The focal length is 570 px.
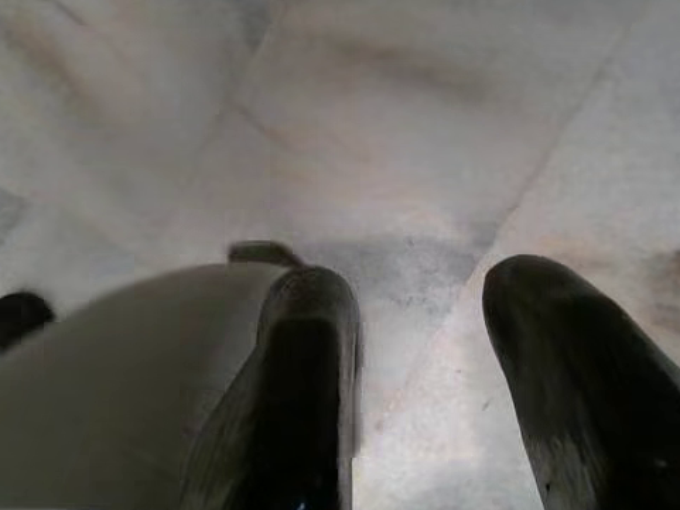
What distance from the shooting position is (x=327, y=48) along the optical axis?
0.617m

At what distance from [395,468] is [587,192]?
370mm

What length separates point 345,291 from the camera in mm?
95

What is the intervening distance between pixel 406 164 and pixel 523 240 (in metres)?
0.152

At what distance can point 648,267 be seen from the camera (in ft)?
2.018

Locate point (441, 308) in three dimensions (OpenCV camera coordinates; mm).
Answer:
(112, 59, 620)

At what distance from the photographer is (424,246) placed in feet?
2.031

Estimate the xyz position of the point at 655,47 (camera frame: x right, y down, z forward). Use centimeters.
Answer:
(34.1, -22.4, 60.7)

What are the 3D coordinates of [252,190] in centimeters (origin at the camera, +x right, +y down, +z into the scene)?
(-9.4, -7.0, 62.4)

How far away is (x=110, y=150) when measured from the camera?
631 millimetres

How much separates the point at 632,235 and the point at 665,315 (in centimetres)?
9.8

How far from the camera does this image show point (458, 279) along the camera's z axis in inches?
24.35

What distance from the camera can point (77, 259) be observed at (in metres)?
0.635

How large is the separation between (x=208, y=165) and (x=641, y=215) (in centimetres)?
47.5

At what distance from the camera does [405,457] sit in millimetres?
626

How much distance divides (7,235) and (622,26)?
2.315 ft

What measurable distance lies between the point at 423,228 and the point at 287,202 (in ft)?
0.491

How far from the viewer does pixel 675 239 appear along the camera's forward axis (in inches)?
24.15
